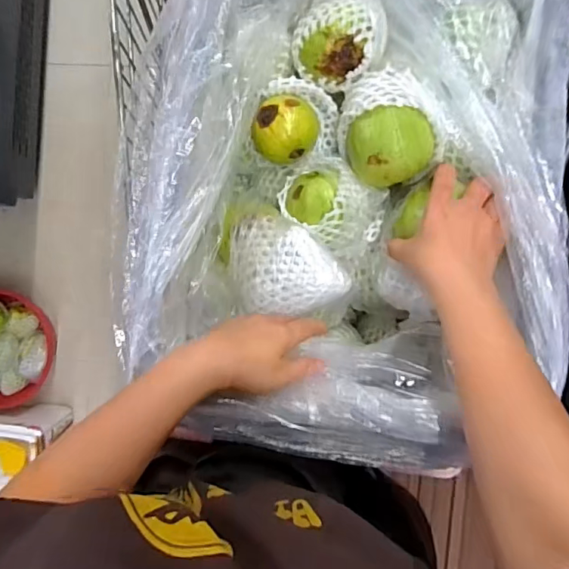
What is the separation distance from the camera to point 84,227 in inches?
50.40

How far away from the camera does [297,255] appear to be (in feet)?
1.628

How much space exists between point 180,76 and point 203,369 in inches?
10.87

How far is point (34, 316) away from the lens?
3.897 feet

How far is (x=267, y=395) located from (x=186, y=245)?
14.8cm

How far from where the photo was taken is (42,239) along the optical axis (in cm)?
122.3

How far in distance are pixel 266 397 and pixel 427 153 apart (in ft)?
0.921

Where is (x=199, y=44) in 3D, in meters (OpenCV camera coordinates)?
(-0.082, -0.229, 0.444)

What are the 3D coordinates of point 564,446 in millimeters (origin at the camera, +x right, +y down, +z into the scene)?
(173, 101, 341)

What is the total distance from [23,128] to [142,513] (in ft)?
3.593

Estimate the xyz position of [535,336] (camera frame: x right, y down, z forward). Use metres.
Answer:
(0.204, 0.042, 0.443)

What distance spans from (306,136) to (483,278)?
0.738ft

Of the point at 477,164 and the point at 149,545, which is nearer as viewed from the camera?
the point at 149,545

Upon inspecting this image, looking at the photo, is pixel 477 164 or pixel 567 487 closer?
pixel 567 487

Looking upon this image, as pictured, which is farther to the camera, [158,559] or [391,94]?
[391,94]

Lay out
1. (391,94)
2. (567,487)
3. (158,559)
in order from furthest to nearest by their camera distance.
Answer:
(391,94) > (567,487) > (158,559)

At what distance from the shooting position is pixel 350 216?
50.5 centimetres

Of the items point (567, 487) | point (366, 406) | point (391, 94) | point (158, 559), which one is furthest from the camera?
point (391, 94)

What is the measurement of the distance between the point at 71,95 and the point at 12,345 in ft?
2.272

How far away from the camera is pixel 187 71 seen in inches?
17.26

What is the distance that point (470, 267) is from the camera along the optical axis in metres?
0.431

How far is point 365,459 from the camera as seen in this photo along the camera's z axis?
449mm

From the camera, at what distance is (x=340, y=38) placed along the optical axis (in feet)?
1.600
